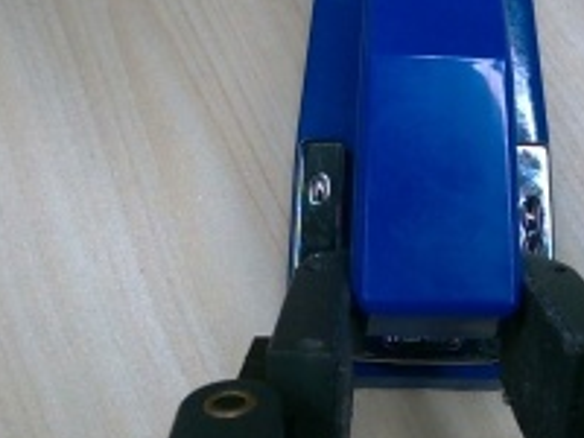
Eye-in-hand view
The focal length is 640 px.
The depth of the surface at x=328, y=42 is 14.3 cm.
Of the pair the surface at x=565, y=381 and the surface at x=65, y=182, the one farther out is the surface at x=65, y=182.
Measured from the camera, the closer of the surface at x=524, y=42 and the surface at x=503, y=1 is the surface at x=503, y=1.
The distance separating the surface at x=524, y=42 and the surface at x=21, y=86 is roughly 12.4 cm.
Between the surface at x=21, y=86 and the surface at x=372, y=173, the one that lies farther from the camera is the surface at x=21, y=86.
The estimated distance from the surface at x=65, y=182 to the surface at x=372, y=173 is 9.6 cm.
